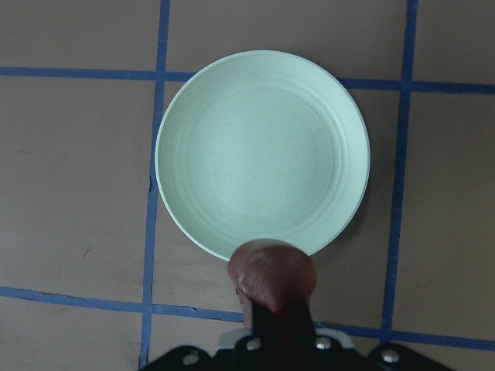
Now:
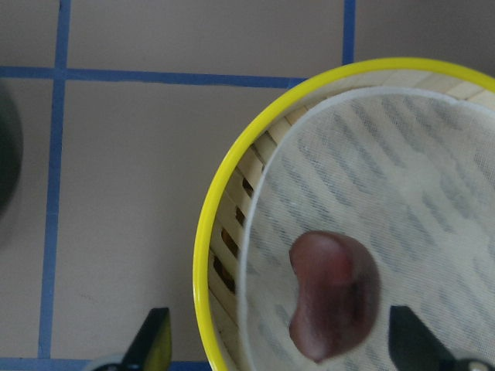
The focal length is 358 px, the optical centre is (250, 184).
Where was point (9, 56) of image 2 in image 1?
[360, 70]
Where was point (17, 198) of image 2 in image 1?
[366, 196]
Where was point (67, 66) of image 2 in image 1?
[413, 79]
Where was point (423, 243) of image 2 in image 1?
out of view
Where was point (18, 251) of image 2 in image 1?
[366, 241]
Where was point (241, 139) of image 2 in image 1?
out of view
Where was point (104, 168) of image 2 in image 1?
[444, 173]
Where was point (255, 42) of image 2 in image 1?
out of view
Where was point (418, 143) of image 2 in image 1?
out of view
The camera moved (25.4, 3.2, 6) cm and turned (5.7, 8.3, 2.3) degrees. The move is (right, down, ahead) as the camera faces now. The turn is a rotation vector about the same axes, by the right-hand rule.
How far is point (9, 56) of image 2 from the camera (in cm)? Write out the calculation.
In image 1: (360, 70)
Lens distortion: small
Without the rotation = (360, 70) rotated by (-5.7, -8.3, -2.3) degrees = (300, 108)
Shift in x = 300 - 9 = 291 px
Pixels from centre = 300 - 250 = 50 px
Depth = (focal length · move right - pixels from centre · move ahead) / shift = (358 · 25.4 - 50 · 6) / 291 = (9093.2 - 300) / 291 = 8793.2 / 291 = 30.2 cm
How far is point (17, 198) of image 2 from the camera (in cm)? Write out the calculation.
In image 1: (366, 196)
Lens distortion: small
Without the rotation = (366, 196) rotated by (-5.7, -8.3, -2.3) degrees = (313, 227)
Shift in x = 313 - 17 = 296 px
Pixels from centre = 313 - 250 = 63 px
Depth = (focal length · move right - pixels from centre · move ahead) / shift = (358 · 25.4 - 63 · 6) / 296 = (9093.2 - 378) / 296 = 8715.2 / 296 = 29.4 cm
